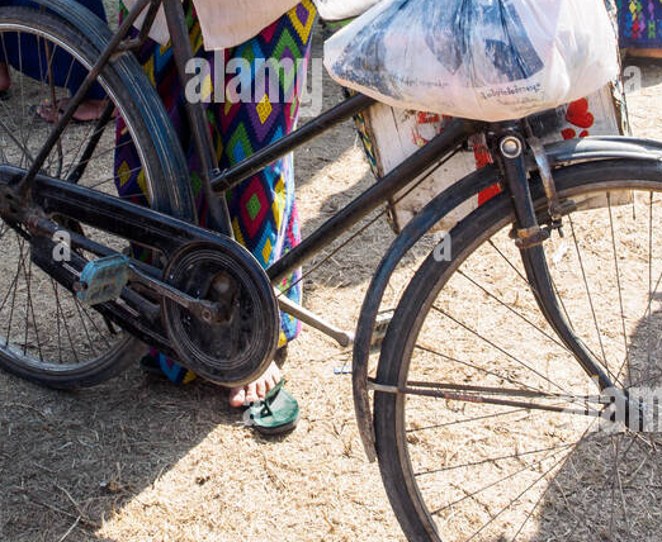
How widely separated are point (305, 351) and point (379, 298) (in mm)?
1180

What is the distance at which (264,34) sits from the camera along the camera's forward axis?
2.80 m

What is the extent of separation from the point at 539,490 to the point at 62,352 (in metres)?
1.20

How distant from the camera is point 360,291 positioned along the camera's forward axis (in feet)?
12.1

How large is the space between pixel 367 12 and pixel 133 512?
1143 millimetres

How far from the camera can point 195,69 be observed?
8.87 ft

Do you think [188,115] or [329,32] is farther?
[329,32]

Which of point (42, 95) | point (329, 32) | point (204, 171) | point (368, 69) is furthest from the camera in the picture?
point (329, 32)

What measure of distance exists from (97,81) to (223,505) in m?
0.90

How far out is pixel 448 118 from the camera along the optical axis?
92.5 inches

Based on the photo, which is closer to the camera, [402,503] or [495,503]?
[402,503]

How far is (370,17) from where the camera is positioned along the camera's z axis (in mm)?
2178

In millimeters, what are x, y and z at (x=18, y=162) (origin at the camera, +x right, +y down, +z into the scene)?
(-870, -301, 3803)

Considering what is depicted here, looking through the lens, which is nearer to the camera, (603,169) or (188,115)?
(603,169)

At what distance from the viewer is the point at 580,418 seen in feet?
10.3

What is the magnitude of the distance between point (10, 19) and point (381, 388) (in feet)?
4.15

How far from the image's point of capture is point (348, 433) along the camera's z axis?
3072 millimetres

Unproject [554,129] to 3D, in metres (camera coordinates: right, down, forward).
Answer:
(0.38, -0.24, 2.34)

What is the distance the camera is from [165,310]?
2728mm

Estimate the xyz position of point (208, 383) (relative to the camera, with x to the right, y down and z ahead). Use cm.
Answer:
(-28, 25, 313)

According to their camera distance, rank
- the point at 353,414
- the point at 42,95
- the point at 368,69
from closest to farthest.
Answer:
1. the point at 368,69
2. the point at 353,414
3. the point at 42,95

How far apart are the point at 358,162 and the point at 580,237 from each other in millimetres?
931

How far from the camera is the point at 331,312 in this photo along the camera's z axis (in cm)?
359
